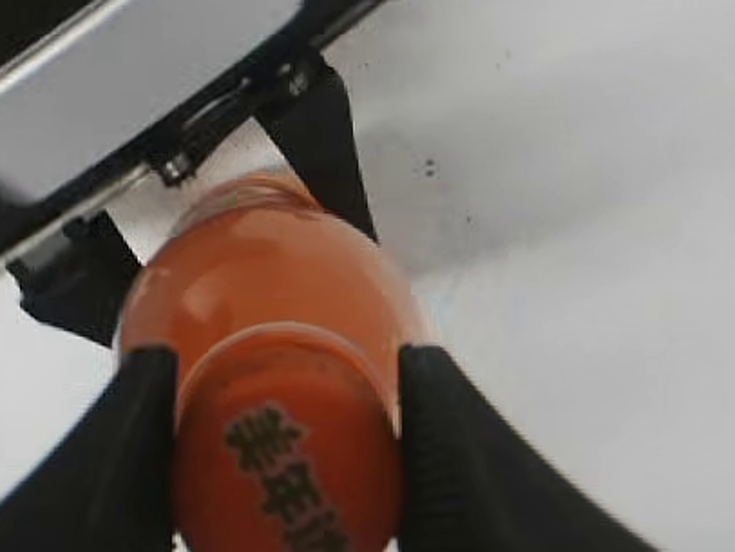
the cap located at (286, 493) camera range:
10.9 cm
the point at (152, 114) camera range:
14.8 cm
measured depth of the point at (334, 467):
11.0 cm
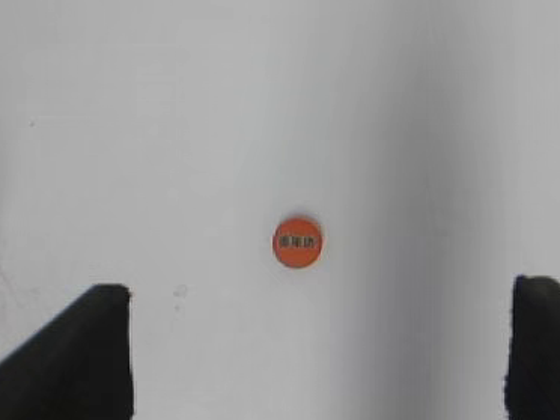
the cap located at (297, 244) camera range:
43.4 cm
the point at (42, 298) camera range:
44.0 cm
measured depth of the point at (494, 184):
43.2 cm
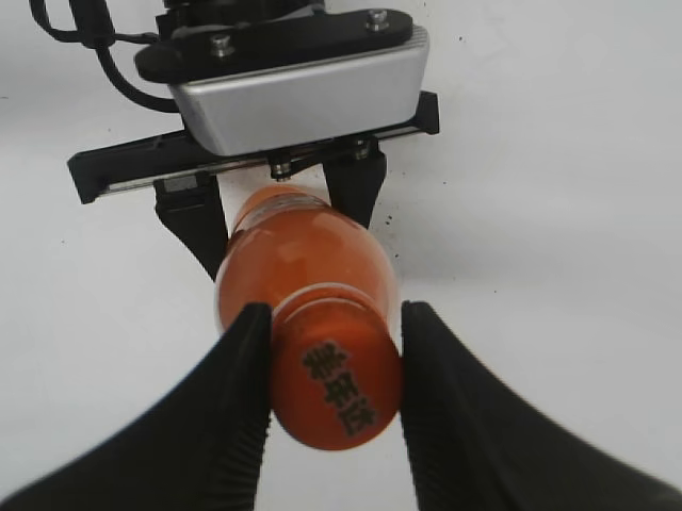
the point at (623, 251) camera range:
38.9 cm
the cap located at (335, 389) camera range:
11.0 cm
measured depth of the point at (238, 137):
14.5 cm
